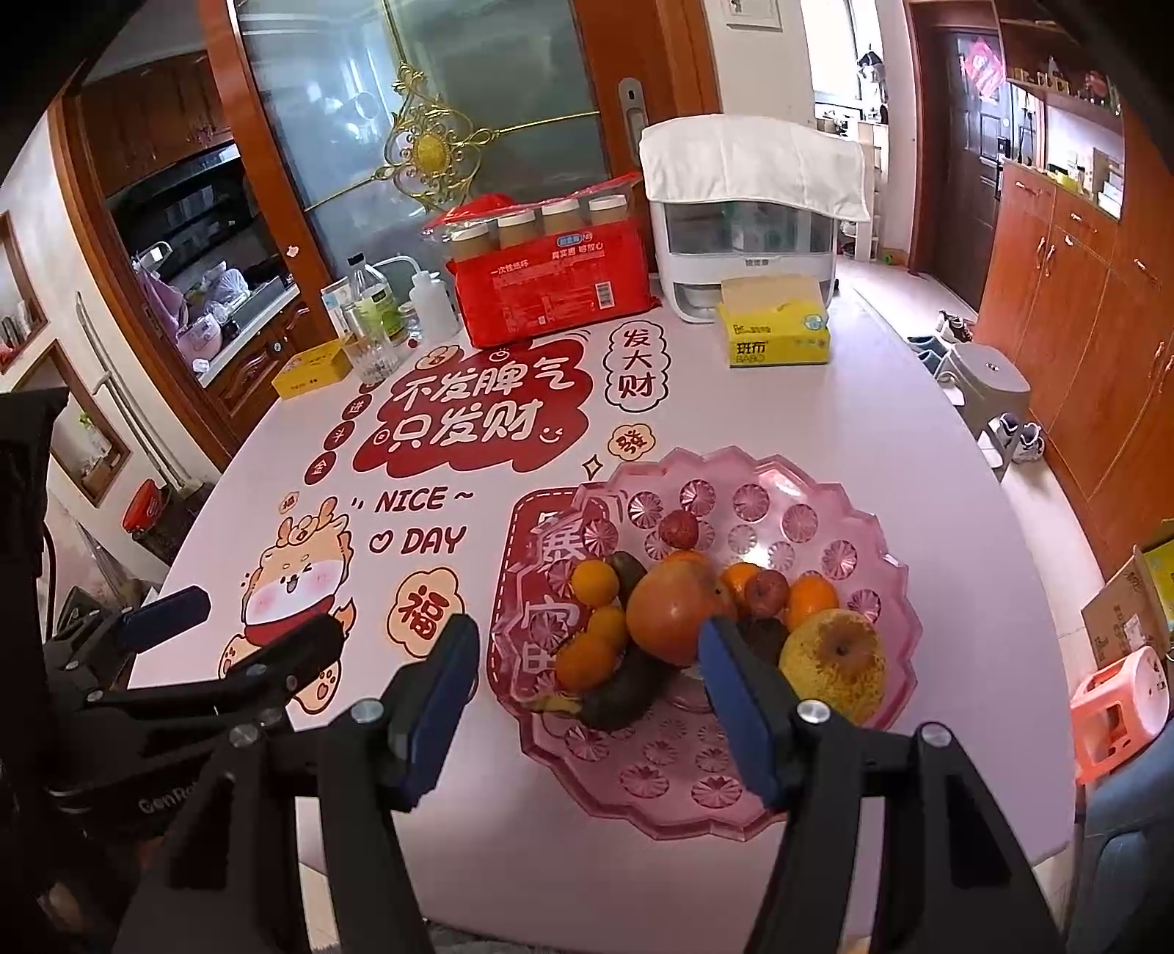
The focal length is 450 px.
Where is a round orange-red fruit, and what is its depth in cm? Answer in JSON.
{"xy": [679, 612], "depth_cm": 24.9}
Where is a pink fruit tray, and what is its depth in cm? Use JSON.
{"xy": [873, 528], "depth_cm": 26.7}
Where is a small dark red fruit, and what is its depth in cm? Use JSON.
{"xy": [766, 588], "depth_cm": 27.0}
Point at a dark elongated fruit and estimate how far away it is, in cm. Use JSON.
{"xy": [624, 693], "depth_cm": 25.5}
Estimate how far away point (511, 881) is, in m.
0.221
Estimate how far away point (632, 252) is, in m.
0.568
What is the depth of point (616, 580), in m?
0.302
